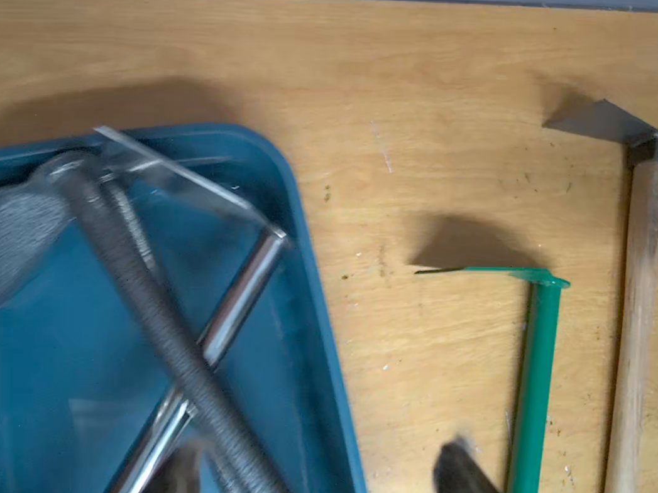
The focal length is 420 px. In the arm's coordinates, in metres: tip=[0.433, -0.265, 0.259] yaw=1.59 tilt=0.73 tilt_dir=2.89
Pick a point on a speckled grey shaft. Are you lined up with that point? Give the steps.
Speckled grey shaft: at (246, 461)
Going straight down, the gripper lands at: (230, 368)
Offset right in the picture ≈ 0.003 m
Offset up in the picture ≈ -0.038 m
Picture right, in the arm's axes = (cos(yaw), sin(yaw)) = (cos(1.59), sin(1.59)) = (-0.019, 1.000)
Picture up, in the arm's axes = (-sin(yaw), cos(yaw)) = (-1.000, -0.019)
Move = offset right × picture right + offset up × picture up = 0.003 × (-0.019, 1.000) + (-0.038) × (-1.000, -0.019) = (0.038, 0.004) m
New position = tip + move = (0.433, -0.265) + (0.038, 0.004) = (0.471, -0.261) m
Distance to move = √(0.038² + 0.004²) = 0.038 m
Lined up (within 0.02 m)? 0.038 ≥ 0.02, so no
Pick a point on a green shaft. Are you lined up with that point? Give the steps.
Green shaft: at (543, 301)
Going straight down, the gripper lands at: (230, 368)
Offset right in the picture ≈ 0.265 m
Offset up in the picture ≈ 0.049 m
Picture right, in the arm's axes = (cos(yaw), sin(yaw)) = (cos(1.59), sin(1.59)) = (-0.019, 1.000)
Picture up, in the arm's axes = (-sin(yaw), cos(yaw)) = (-1.000, -0.019)
Move = offset right × picture right + offset up × picture up = 0.265 × (-0.019, 1.000) + 0.049 × (-1.000, -0.019) = (-0.054, 0.264) m
New position = tip + move = (0.433, -0.265) + (-0.054, 0.264) = (0.379, -0.001) m
Distance to move = √((-0.054)² + 0.264²) = 0.269 m
Lined up (within 0.02 m)? 0.269 ≥ 0.02, so no
